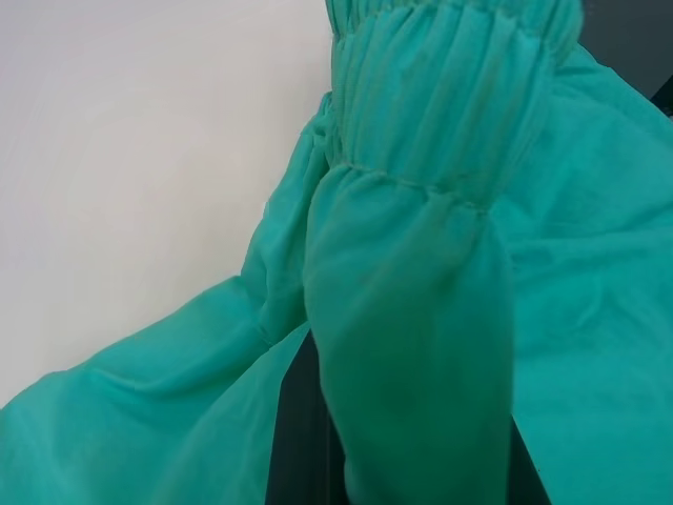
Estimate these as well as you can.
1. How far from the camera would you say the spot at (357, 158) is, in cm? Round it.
7 cm.
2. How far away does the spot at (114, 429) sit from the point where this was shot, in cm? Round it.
12 cm.
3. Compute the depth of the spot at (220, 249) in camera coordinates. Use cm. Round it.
19 cm.
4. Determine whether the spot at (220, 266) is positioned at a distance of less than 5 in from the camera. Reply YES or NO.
NO.
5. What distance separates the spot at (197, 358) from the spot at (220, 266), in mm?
68 mm.
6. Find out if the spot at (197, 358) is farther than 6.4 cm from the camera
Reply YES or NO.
YES.
